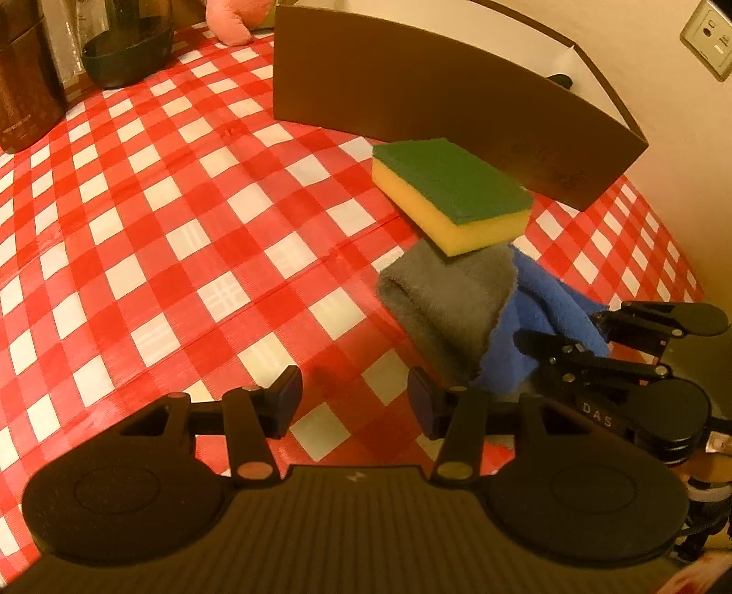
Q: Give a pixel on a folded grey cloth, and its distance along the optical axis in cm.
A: (452, 297), 20.1 cm
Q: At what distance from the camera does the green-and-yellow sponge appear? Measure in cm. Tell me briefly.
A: Close to 20.3 cm.
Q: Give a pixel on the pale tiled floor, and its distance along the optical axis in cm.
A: No pale tiled floor in view, so I can't say.
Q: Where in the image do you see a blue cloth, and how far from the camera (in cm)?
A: (540, 320), 19.5 cm
